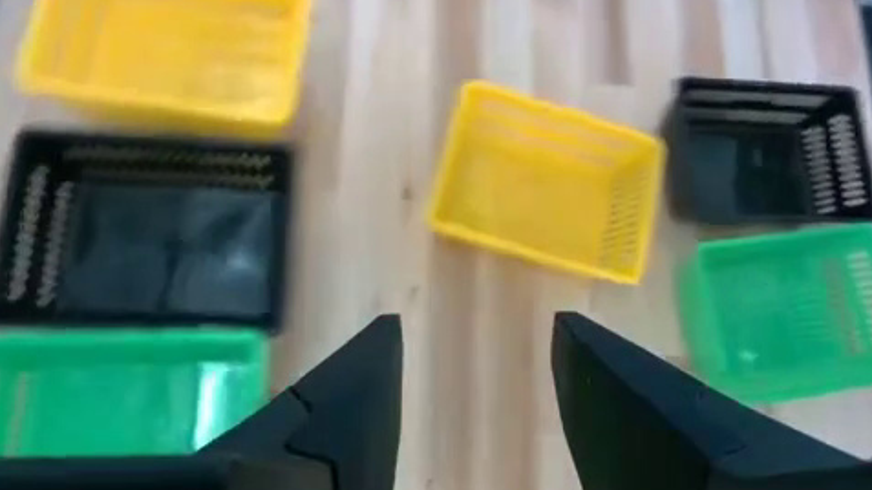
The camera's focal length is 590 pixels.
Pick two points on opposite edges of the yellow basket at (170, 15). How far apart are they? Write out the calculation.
Physical size ≈ 15.2 cm
Opposite edges: (33, 12), (304, 52)
Apparent size = √((304 − 33)² + (52 − 12)²) = 274 px
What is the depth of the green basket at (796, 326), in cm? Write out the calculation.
Physical size ≈ 12.1 cm
Opposite edges: (786, 233), (809, 396)
Apparent size = √((809 − 786)² + (396 − 233)²) = 165 px
Distance from the camera = focal length × physical size / apparent size = 590 × 12.1 / 165 = 43.3 cm
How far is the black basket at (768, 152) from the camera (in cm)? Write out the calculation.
Physical size ≈ 11.1 cm
Opposite edges: (770, 83), (770, 222)
Apparent size = 222 − 83 = 139 px
Distance from the camera = focal length × physical size / apparent size = 590 × 11.1 / 139 = 47.1 cm
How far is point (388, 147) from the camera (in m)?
0.463
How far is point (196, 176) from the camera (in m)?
0.378
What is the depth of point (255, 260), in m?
0.385
